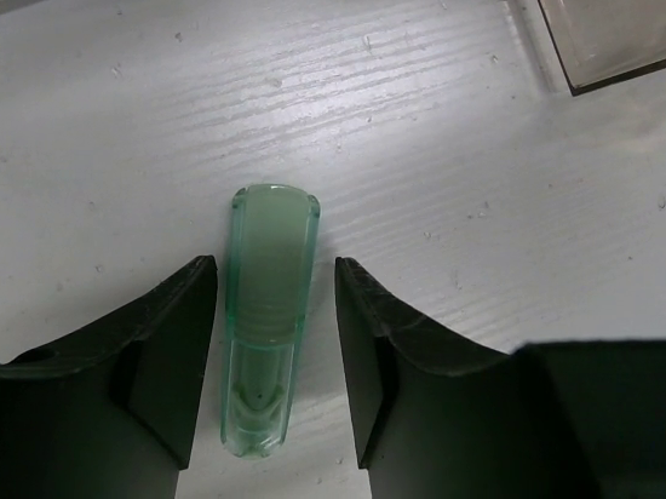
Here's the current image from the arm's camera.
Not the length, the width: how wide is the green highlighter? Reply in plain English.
My estimate is 24 millimeters.

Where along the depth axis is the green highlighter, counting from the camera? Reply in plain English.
141 millimeters or so.

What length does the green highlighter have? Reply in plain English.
Around 85 millimeters, longest side.

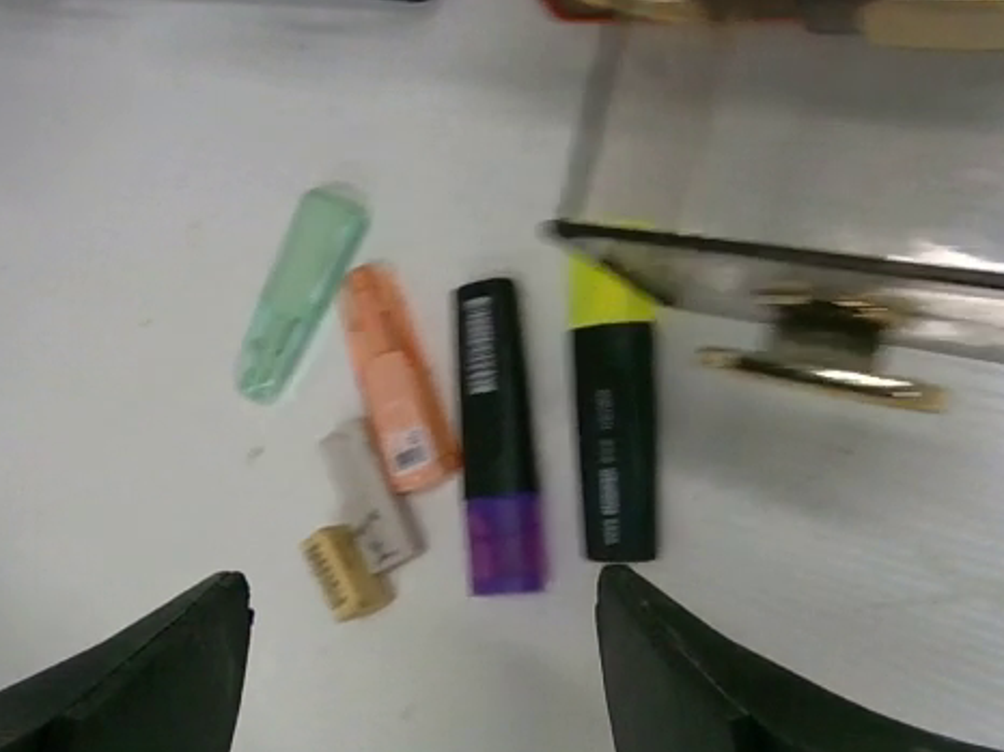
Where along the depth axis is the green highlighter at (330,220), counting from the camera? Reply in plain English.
313 millimeters or so.

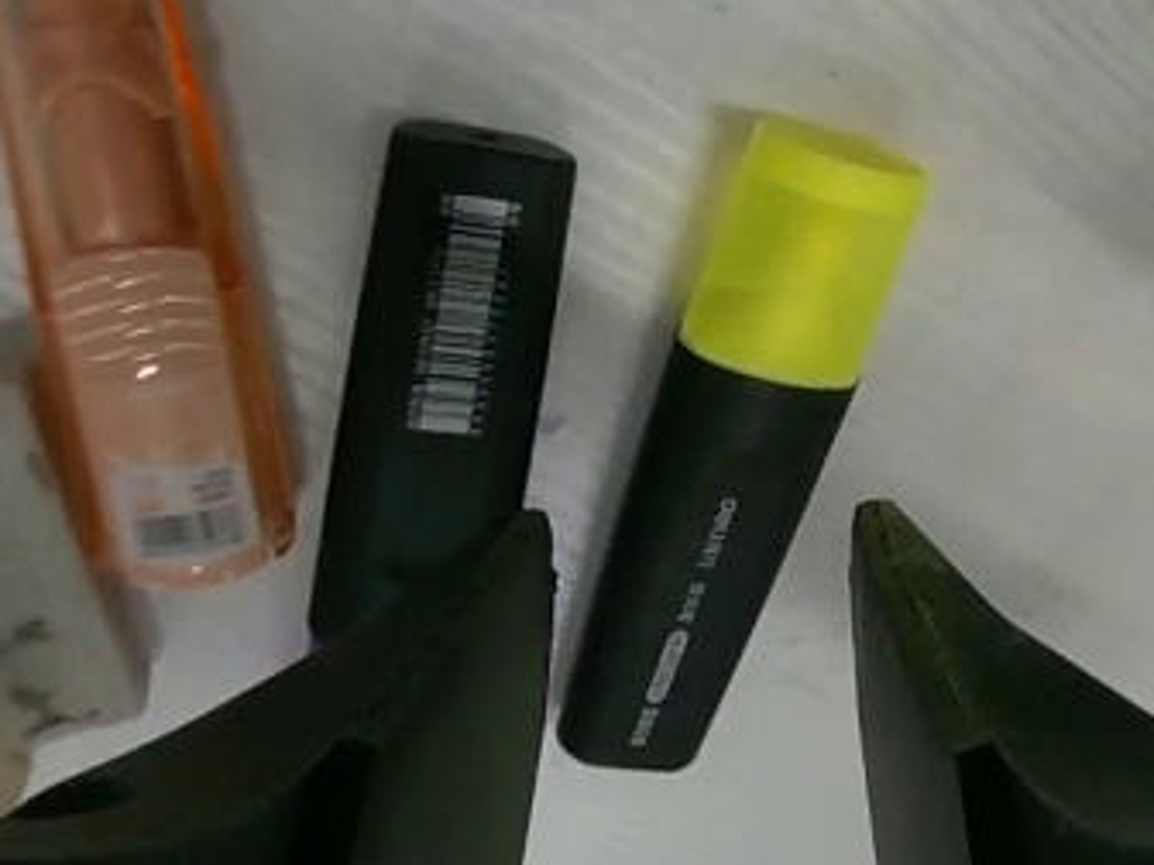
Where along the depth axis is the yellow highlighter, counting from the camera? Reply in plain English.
176 millimeters or so.

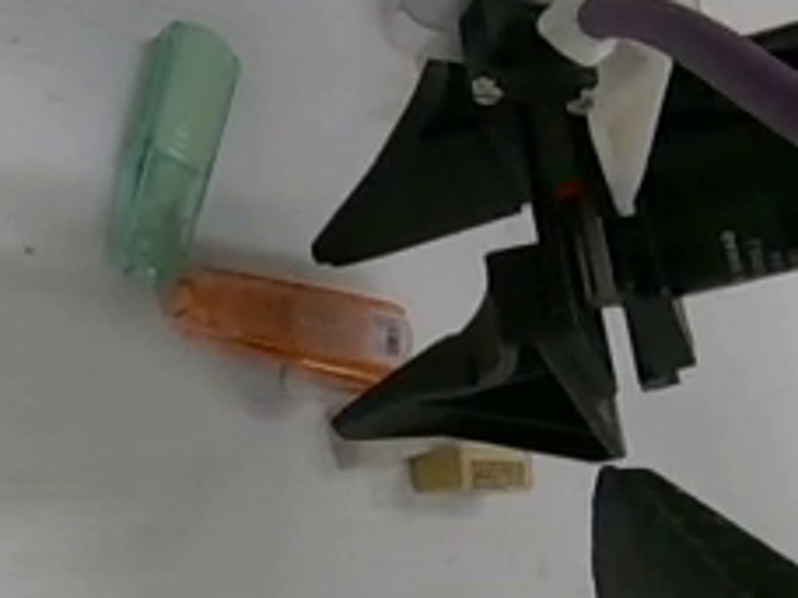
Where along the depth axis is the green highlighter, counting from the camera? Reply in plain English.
405 millimeters or so.

